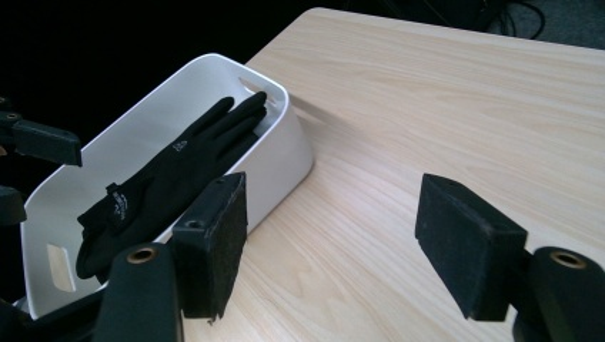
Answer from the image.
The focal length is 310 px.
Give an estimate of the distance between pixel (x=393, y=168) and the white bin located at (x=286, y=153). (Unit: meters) approx. 0.108 meters
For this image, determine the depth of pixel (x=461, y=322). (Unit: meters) approx. 0.218 meters
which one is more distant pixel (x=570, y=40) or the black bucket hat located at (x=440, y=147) black bucket hat not found
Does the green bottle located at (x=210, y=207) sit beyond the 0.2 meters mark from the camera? not visible
